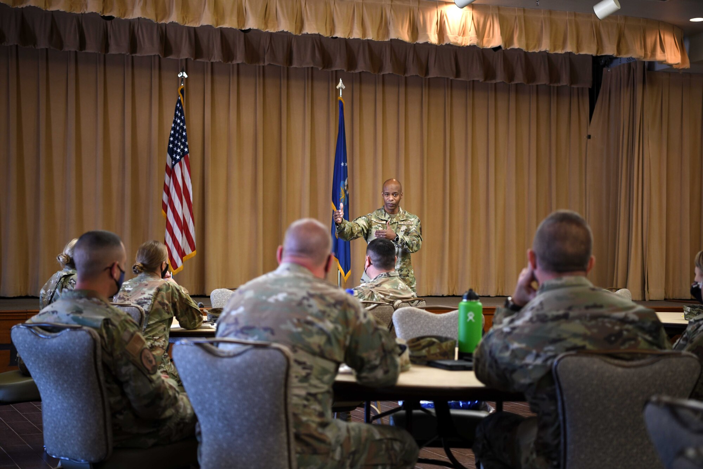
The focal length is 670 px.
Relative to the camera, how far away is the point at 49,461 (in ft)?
12.6

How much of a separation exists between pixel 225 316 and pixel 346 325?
393 mm

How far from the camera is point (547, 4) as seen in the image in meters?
7.53

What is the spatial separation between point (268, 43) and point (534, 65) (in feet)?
11.9

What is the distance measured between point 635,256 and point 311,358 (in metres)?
8.06

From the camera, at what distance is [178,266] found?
7.01 metres

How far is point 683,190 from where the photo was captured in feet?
31.1

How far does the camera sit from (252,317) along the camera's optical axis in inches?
81.3

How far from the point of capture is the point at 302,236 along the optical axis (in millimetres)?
2262

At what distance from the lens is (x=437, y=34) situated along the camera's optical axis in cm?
743

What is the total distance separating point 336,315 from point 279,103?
7063mm

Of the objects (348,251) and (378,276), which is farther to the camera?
(348,251)

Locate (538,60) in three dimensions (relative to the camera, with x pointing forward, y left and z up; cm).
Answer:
(920, -256, 237)

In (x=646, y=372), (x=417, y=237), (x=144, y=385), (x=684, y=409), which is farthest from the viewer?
(x=417, y=237)

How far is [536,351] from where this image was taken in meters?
2.01

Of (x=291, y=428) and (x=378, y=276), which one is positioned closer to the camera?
(x=291, y=428)

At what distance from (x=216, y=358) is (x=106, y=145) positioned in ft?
22.8

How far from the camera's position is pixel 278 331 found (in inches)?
79.5

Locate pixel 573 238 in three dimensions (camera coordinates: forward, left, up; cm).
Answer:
(216, -71, -1)

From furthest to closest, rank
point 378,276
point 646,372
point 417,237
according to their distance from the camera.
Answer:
1. point 417,237
2. point 378,276
3. point 646,372

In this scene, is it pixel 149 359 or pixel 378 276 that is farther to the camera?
pixel 378 276

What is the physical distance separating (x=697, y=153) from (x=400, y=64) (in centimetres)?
445

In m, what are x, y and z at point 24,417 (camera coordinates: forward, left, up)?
(4.95, 2.40, -1.34)
